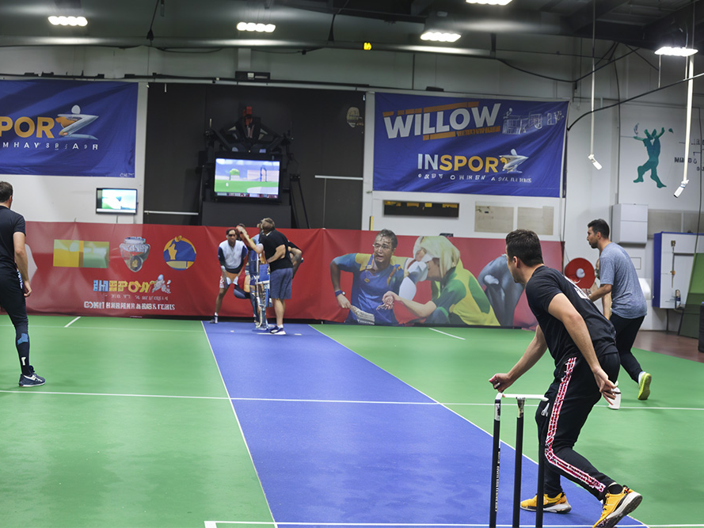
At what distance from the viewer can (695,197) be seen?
1914cm

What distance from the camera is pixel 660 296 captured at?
18.5 metres

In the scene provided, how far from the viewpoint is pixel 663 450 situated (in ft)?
19.2

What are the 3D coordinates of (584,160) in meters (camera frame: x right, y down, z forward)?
(6.10, -2.72, 18.97)

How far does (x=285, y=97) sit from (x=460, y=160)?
184 inches

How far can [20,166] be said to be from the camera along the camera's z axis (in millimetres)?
17211

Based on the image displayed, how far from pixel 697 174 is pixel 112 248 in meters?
14.9

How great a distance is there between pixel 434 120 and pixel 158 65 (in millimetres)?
7000

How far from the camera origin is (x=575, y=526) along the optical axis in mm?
4000

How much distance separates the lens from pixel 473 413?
22.7 ft

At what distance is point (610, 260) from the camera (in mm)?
7584

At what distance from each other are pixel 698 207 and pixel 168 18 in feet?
47.1

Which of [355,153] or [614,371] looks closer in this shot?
[614,371]

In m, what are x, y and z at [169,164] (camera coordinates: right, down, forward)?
(-4.45, -2.43, 17.56)

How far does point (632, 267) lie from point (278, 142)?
36.4 ft

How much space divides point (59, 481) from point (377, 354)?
7191 mm

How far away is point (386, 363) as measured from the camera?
10174mm

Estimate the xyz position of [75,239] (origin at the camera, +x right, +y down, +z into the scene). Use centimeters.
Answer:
(-602, -53, 1573)

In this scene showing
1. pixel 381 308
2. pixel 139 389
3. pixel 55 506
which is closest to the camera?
pixel 55 506

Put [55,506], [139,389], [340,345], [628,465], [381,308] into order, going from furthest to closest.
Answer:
[381,308], [340,345], [139,389], [628,465], [55,506]

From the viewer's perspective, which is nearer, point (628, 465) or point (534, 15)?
point (628, 465)

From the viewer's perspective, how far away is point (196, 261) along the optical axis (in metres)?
15.9

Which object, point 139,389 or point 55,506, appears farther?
point 139,389
